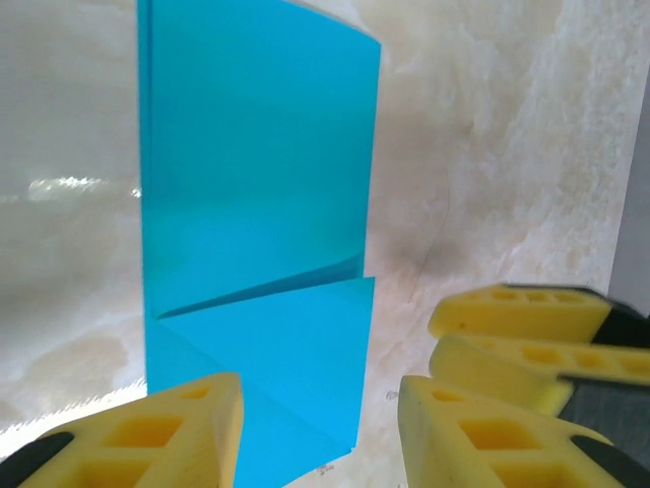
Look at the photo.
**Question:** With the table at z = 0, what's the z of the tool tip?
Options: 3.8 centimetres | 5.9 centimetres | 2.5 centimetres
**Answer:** 5.9 centimetres

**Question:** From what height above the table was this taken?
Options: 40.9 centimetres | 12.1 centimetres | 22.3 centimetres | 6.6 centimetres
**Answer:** 12.1 centimetres

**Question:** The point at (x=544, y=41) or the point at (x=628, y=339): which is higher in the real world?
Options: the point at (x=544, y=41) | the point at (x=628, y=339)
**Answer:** the point at (x=628, y=339)

